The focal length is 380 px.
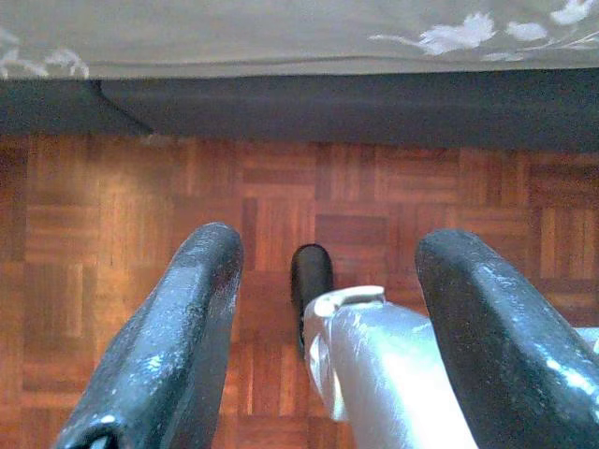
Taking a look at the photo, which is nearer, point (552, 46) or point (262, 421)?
point (552, 46)

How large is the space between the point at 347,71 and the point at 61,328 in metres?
0.660

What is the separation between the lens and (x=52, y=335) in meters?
0.678

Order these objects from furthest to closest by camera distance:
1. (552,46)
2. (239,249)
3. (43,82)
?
(43,82), (552,46), (239,249)

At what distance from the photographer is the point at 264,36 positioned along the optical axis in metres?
0.343

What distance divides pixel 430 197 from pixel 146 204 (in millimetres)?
516

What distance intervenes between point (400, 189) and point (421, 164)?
6.0 cm

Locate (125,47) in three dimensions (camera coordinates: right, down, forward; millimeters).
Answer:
(-169, -171, 359)

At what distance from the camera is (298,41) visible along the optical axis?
13.71 inches

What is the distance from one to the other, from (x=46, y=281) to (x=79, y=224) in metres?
0.120

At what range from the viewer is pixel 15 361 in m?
0.680

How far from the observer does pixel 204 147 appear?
0.678 m

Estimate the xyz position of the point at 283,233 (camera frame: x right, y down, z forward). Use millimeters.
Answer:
(-34, 15, 689)

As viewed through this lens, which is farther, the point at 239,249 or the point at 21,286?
the point at 21,286

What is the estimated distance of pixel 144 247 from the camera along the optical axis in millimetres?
676

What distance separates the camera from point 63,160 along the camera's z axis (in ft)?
2.196

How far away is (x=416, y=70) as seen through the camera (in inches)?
15.48

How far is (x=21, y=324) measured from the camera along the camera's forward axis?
2.226 ft

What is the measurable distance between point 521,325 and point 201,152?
670mm

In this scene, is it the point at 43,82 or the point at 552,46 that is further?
the point at 43,82

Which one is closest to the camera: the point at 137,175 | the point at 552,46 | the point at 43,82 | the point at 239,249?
the point at 239,249

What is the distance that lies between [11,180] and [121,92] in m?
0.381

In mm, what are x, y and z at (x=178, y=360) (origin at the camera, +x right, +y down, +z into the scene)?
(-19, 20, 56)
